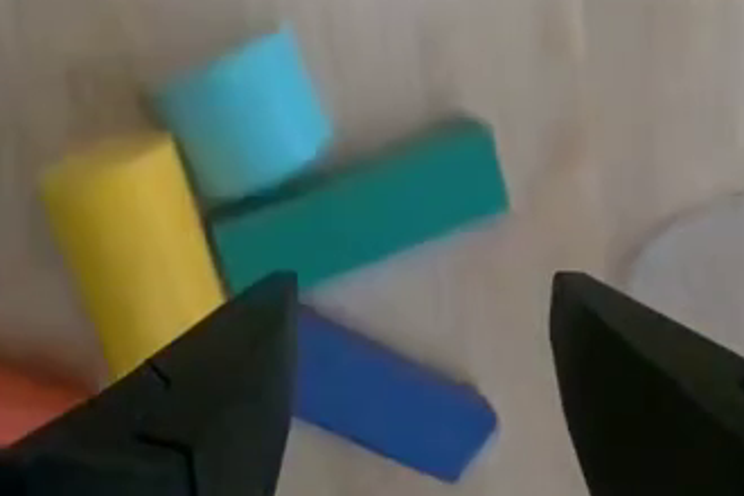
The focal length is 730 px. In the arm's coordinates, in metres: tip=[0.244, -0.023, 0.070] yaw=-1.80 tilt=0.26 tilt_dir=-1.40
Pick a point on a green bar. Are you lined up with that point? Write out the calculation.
Green bar: pixel (364, 204)
Spot straight below the gripper: (331, 171)
Error right in the image ≈ 0.007 m
Error up in the image ≈ -0.008 m
Image right, in the arm's axes = (cos(yaw), sin(yaw)) = (cos(-1.80), sin(-1.80)) = (-0.227, -0.974)
Image up, in the arm's axes = (-sin(yaw), cos(yaw)) = (0.974, -0.227)
Move = error right × image right + error up × image up = 0.007 × (-0.227, -0.974) + (-0.008) × (0.974, -0.227) = (-0.009, -0.005) m
Target = tip + move = (0.244, -0.023) + (-0.009, -0.005) = (0.235, -0.028) m
Distance to move = √((-0.009)² + (-0.005)²) = 0.010 m
Lined up (within 0.02 m)? 0.010 < 0.02, so yes
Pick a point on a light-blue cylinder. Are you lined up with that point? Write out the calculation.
Light-blue cylinder: pixel (244, 109)
Spot straight below the gripper: (331, 171)
Error right in the image ≈ -0.022 m
Error up in the image ≈ 0.018 m
Image right, in the arm's axes = (cos(yaw), sin(yaw)) = (cos(-1.80), sin(-1.80)) = (-0.227, -0.974)
Image up, in the arm's axes = (-sin(yaw), cos(yaw)) = (0.974, -0.227)
Move = error right × image right + error up × image up = -0.022 × (-0.227, -0.974) + 0.018 × (0.974, -0.227) = (0.023, 0.017) m
Target = tip + move = (0.244, -0.023) + (0.023, 0.017) = (0.267, -0.006) m
Distance to move = √(0.023² + 0.017²) = 0.029 m
Lined up (within 0.02 m)? 0.029 ≥ 0.02, so no
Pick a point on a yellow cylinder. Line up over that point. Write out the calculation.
Yellow cylinder: pixel (131, 246)
Spot straight below the gripper: (331, 171)
Error right in the image ≈ -0.046 m
Error up in the image ≈ -0.008 m
Image right, in the arm's axes = (cos(yaw), sin(yaw)) = (cos(-1.80), sin(-1.80)) = (-0.227, -0.974)
Image up, in the arm's axes = (-sin(yaw), cos(yaw)) = (0.974, -0.227)
Move = error right × image right + error up × image up = -0.046 × (-0.227, -0.974) + (-0.008) × (0.974, -0.227) = (0.003, 0.047) m
Target = tip + move = (0.244, -0.023) + (0.003, 0.047) = (0.247, 0.024) m
Distance to move = √(0.003² + 0.047²) = 0.047 m
Lined up before the move (within 0.02 m)? 0.047 ≥ 0.02, so no
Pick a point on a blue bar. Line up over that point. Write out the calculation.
Blue bar: pixel (386, 395)
Spot straight below the gripper: (331, 171)
Error right in the image ≈ 0.015 m
Error up in the image ≈ -0.063 m
Image right, in the arm's axes = (cos(yaw), sin(yaw)) = (cos(-1.80), sin(-1.80)) = (-0.227, -0.974)
Image up, in the arm's axes = (-sin(yaw), cos(yaw)) = (0.974, -0.227)
Move = error right × image right + error up × image up = 0.015 × (-0.227, -0.974) + (-0.063) × (0.974, -0.227) = (-0.065, 0.000) m
Target = tip + move = (0.244, -0.023) + (-0.065, 0.000) = (0.179, -0.023) m
Distance to move = √((-0.065)² + 0.000²) = 0.065 m
Lined up before the move (within 0.02 m)? 0.065 ≥ 0.02, so no
